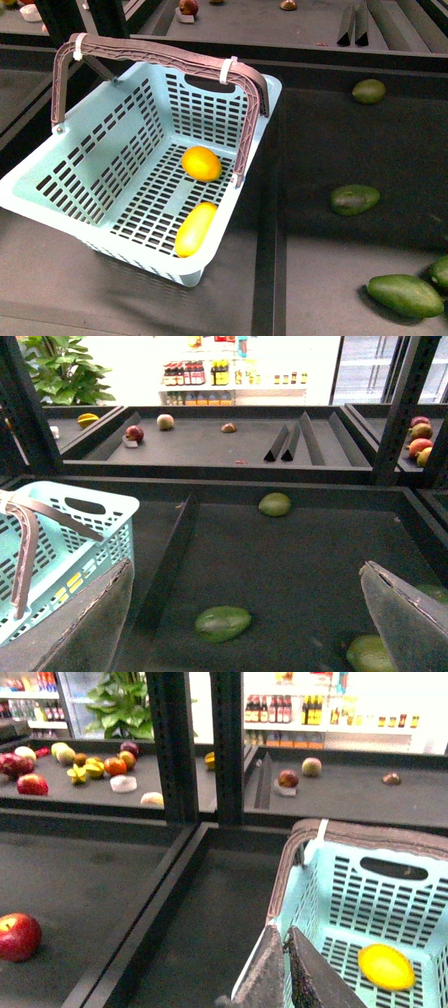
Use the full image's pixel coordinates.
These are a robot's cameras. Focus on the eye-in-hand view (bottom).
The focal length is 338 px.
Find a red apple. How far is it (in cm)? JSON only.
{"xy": [14, 937], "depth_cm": 57.4}
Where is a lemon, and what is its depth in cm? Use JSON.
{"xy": [387, 967], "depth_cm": 52.9}
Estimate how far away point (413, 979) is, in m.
0.535
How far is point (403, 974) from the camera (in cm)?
52.5
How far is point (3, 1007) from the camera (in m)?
0.519
